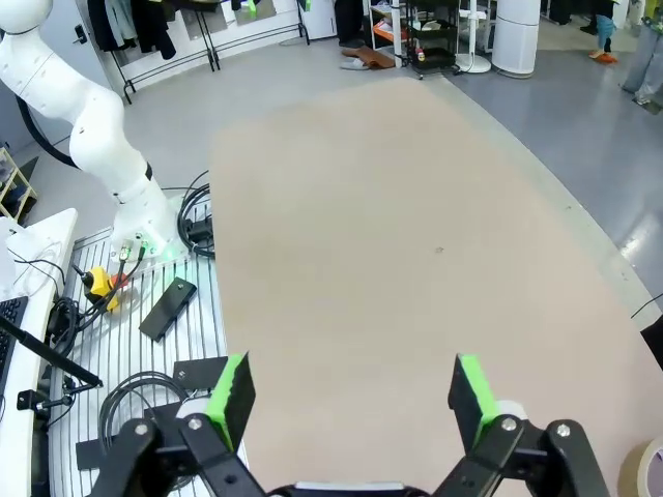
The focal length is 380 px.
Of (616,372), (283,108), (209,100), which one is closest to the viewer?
(616,372)

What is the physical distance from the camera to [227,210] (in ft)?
2.28

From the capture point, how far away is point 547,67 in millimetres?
2738

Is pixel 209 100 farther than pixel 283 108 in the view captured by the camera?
Yes

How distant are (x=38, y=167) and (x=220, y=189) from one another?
377.1 centimetres

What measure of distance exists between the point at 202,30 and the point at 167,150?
1725 millimetres

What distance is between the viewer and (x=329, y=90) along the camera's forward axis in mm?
2716

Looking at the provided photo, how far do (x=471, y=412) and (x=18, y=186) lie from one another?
376.4 cm

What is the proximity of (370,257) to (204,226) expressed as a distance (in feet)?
1.51

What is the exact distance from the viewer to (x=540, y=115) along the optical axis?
225.1cm

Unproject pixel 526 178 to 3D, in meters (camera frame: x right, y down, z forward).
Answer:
(1.112, -0.454, 1.883)

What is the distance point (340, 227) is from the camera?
62.9 cm

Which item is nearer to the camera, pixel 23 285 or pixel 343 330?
pixel 343 330

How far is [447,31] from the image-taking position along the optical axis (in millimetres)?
2378

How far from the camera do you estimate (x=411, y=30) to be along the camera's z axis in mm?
2403

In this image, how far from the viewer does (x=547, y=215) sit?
0.58 meters

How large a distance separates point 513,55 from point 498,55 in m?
0.14

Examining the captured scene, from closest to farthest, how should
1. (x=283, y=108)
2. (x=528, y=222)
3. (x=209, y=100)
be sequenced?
(x=528, y=222) → (x=283, y=108) → (x=209, y=100)

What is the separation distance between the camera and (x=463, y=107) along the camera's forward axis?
7.801 feet

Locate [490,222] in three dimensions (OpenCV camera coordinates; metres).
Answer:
(0.270, -0.061, 0.592)

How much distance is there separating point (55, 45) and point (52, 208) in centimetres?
169.0

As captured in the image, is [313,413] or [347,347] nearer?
[313,413]

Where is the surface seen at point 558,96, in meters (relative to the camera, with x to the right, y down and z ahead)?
(1.838, -1.308, 2.404)
